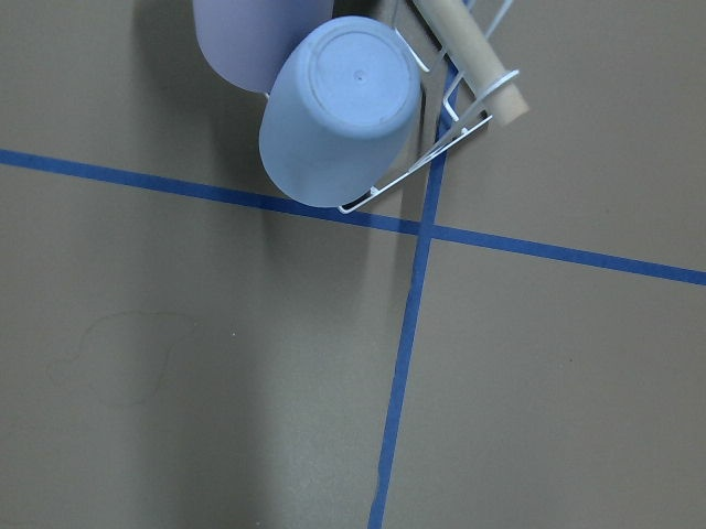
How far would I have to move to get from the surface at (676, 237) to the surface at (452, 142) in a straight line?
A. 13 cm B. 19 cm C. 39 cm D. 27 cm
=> B.
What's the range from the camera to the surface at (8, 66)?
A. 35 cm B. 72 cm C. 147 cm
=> A.
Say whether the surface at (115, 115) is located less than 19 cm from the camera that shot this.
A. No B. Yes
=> A.
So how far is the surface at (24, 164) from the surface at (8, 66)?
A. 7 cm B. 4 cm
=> A.
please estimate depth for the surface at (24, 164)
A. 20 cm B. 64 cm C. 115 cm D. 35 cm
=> D.
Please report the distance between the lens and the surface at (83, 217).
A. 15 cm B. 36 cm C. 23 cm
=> B.
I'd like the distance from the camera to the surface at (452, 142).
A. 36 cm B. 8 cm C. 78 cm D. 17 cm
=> A.
